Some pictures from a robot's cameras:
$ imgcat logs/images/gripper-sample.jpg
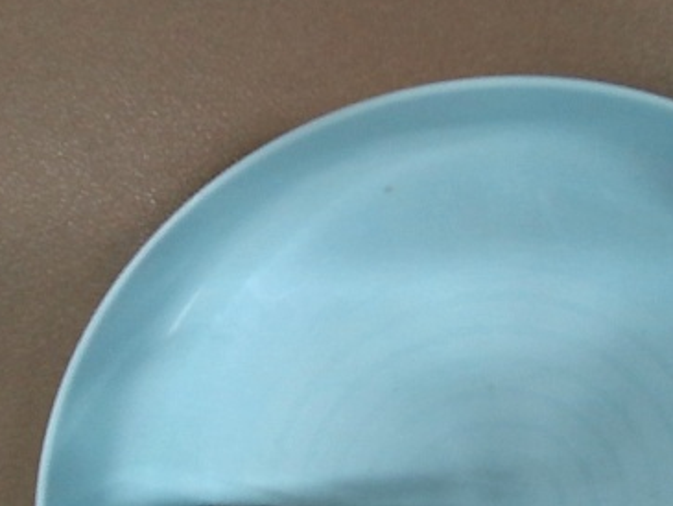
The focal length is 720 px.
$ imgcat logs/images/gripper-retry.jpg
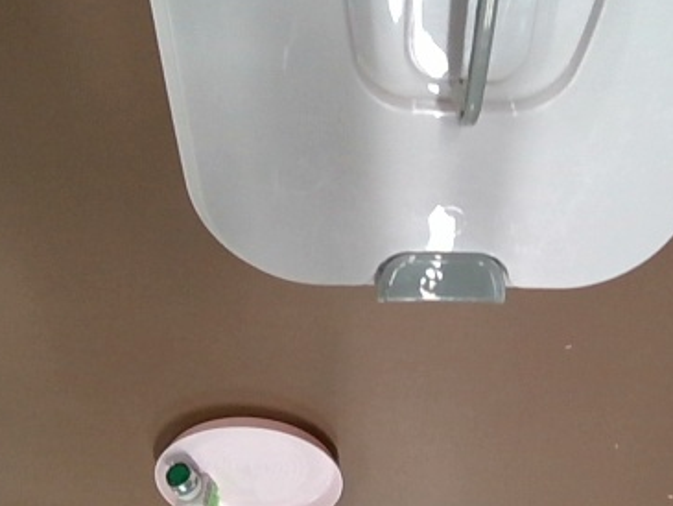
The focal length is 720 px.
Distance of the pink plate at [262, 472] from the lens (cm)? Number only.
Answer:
70.6
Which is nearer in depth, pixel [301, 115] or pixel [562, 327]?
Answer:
pixel [301, 115]
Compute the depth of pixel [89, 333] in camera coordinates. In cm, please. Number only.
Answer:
60.3
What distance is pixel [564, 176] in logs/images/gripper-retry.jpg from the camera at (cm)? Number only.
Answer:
31.3
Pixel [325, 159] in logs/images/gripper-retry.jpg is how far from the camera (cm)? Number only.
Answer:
31.3
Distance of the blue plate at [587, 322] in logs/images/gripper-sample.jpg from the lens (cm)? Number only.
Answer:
14.4
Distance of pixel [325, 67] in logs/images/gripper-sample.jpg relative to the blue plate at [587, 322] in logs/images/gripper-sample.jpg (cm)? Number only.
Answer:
7.5
